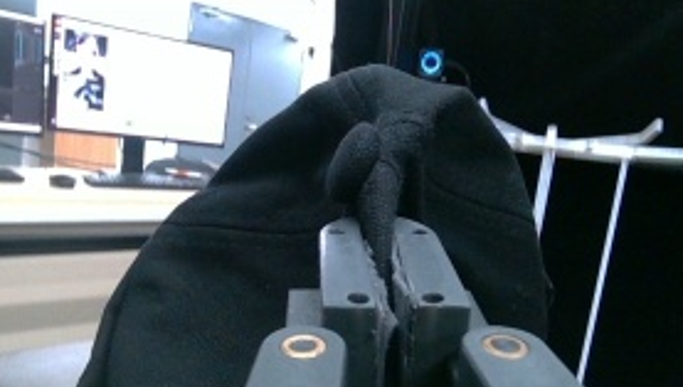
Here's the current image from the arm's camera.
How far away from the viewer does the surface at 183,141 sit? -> 192.7 centimetres
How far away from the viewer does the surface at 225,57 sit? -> 198.1 centimetres
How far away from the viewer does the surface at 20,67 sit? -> 155.8 centimetres
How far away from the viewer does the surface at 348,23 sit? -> 153.7 centimetres
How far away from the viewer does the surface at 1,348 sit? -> 129.9 centimetres
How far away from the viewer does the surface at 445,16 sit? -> 158.8 centimetres
